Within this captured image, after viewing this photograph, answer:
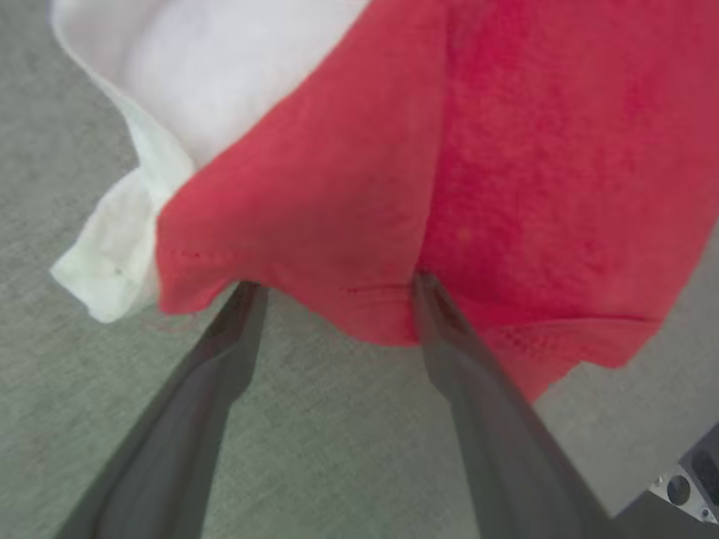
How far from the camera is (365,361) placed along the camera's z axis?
0.110m

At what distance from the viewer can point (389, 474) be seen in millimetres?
112

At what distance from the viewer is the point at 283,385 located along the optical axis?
107mm

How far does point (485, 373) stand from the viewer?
72 mm

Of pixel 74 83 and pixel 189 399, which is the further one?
pixel 74 83

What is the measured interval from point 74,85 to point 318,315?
98 millimetres

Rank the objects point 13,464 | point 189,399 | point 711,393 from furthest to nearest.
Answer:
point 711,393 → point 13,464 → point 189,399

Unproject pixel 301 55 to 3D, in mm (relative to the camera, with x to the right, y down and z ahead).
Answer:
(-17, -61, 102)

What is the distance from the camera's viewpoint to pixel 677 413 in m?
0.129

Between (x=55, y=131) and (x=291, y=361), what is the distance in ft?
0.312

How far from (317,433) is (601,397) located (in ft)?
0.311

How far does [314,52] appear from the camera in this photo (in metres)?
0.102

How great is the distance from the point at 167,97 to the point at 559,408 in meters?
0.153

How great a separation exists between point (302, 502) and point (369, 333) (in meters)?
0.055

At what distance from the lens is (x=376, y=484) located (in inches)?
4.40

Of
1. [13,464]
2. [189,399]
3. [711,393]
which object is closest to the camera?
[189,399]

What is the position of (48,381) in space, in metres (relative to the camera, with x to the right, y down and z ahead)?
(-0.087, 0.031, 0.099)

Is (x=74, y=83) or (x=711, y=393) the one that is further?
(x=711, y=393)

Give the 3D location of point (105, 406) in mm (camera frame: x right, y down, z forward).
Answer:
(-71, 39, 101)

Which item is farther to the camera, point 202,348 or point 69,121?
point 69,121

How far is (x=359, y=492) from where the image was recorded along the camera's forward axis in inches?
4.38

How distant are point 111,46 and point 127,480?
0.106 m

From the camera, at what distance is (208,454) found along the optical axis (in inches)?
2.61
